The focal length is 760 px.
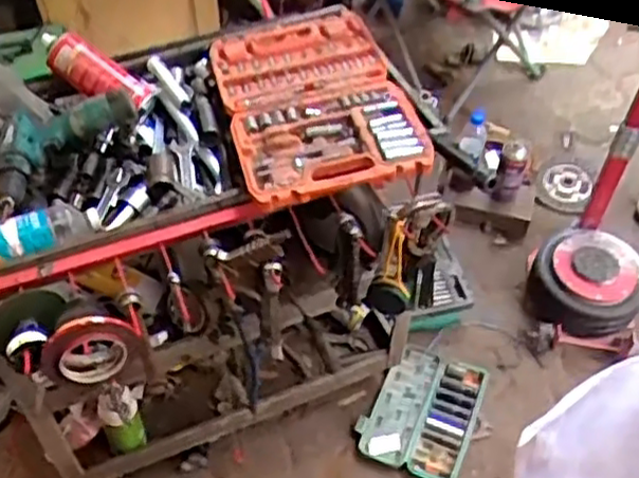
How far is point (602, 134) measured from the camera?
2.01m

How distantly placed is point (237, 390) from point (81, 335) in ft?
1.63

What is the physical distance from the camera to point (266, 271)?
3.107 feet

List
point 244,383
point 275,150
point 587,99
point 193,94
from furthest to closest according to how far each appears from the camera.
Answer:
point 587,99, point 244,383, point 193,94, point 275,150

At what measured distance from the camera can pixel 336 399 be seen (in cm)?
155.5

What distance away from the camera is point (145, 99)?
1094 millimetres

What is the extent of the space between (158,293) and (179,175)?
295 millimetres

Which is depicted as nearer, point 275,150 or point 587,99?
point 275,150

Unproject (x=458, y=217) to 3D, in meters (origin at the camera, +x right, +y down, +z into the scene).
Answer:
(0.316, -0.049, 1.735)

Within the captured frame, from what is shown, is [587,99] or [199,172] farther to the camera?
[587,99]

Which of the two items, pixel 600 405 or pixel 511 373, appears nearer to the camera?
pixel 600 405

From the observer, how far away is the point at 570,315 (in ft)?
5.49

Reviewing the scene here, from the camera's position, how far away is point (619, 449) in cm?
29.1

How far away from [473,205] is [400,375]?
441mm

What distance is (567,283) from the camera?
5.542 feet

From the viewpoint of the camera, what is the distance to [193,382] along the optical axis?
4.895 feet

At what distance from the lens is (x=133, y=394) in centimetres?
130.7

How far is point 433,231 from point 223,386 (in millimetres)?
634

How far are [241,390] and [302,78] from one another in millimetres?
563

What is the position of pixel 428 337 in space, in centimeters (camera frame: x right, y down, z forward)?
(24.2, 21.9, 168.7)

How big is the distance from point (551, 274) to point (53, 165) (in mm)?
1142

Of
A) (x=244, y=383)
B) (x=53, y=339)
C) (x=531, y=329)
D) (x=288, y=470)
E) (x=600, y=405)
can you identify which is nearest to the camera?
(x=600, y=405)

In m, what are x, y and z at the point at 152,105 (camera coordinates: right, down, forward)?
(-0.243, -0.195, 1.098)
